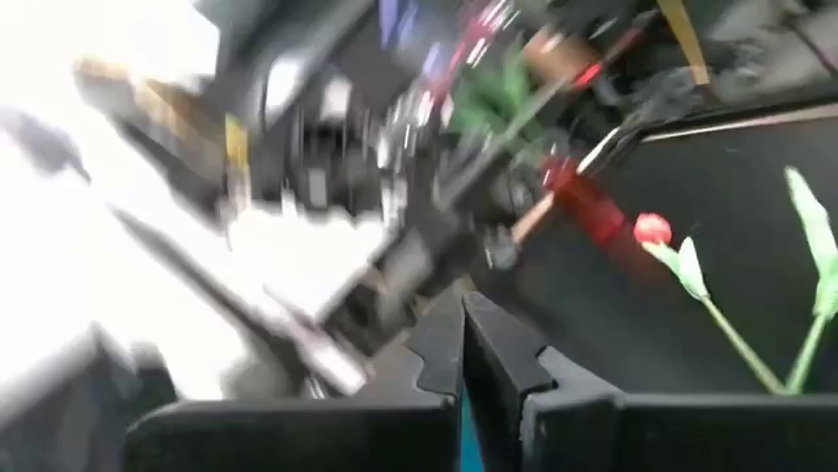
Input: Which way is the thin stem near (x=754, y=362), left or right of the gripper jaws?
Output: My answer: right.
Input: If we only count the gripper's forward direction, how far is the thin stem near (x=754, y=362) from the fingertips?
Output: Around 13.5 cm to go.
Input: the depth at the leaf near (x=690, y=275)?
Output: It's roughly 37.3 cm from the lens.
Input: Tell me whether the leaf near (x=690, y=275) is left or right of the end effector.
Output: Should be right.
